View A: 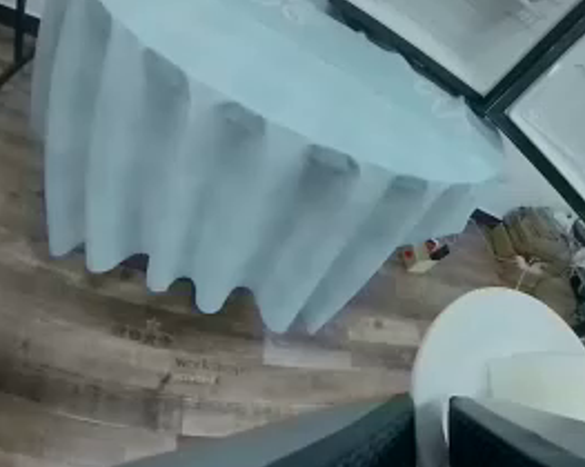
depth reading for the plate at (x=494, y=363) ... 10.6 cm
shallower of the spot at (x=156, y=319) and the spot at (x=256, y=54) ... the spot at (x=256, y=54)
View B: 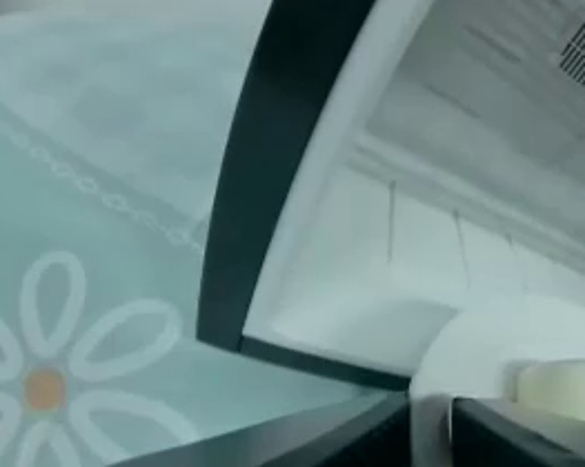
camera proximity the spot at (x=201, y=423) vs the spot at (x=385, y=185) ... the spot at (x=201, y=423)
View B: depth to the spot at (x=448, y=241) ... 24.8 cm
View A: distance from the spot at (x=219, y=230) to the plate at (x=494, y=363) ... 39.6 cm
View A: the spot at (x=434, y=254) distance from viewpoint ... 137.1 cm
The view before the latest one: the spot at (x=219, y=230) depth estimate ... 46.1 cm
